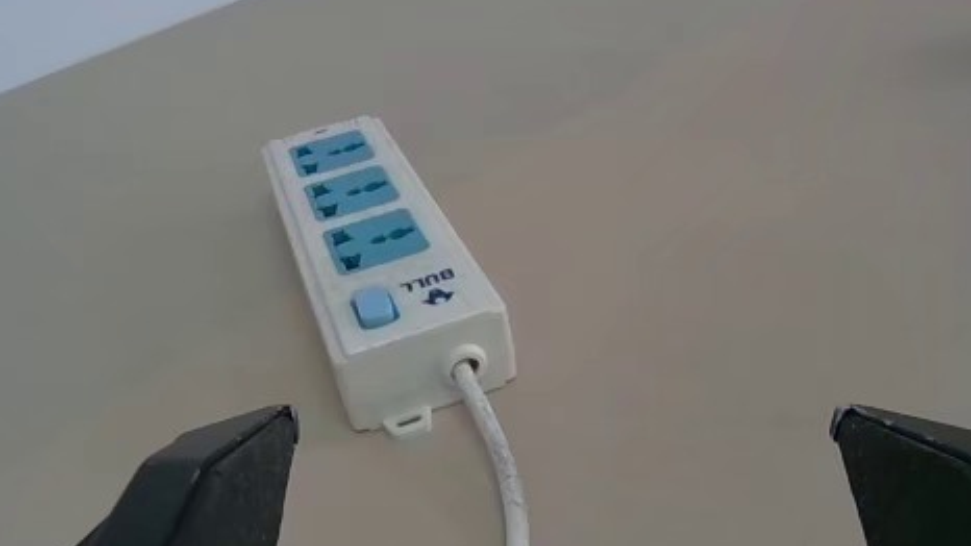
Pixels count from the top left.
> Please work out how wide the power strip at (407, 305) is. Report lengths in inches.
2.1
